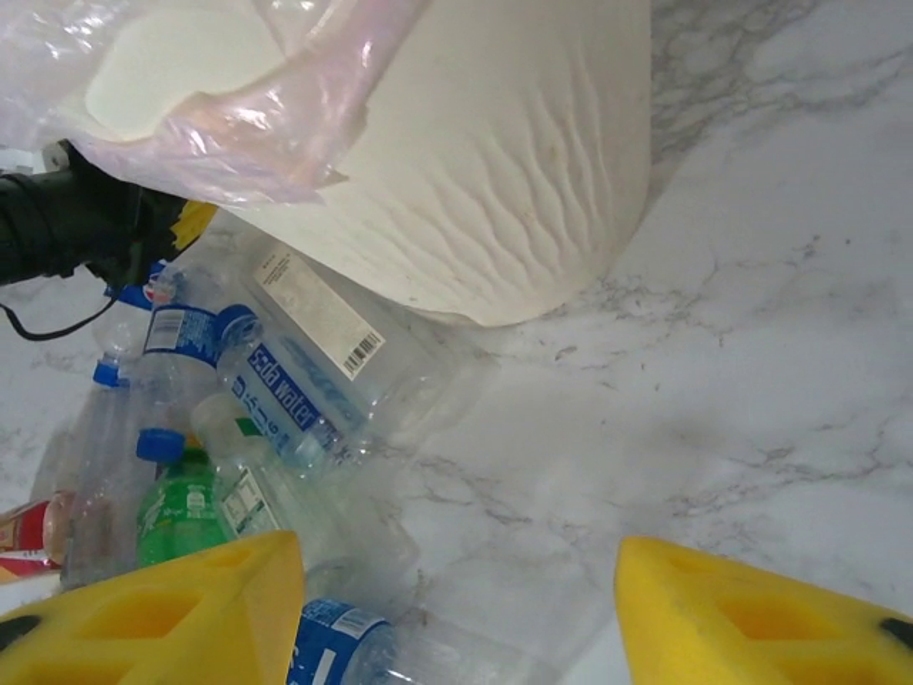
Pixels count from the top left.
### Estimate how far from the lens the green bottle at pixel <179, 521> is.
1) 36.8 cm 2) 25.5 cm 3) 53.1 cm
1

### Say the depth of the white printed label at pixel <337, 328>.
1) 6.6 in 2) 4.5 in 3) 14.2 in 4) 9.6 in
3

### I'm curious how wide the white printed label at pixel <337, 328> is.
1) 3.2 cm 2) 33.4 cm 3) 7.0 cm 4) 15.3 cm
1

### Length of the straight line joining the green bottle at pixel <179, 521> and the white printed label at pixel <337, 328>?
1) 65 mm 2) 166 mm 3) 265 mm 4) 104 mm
2

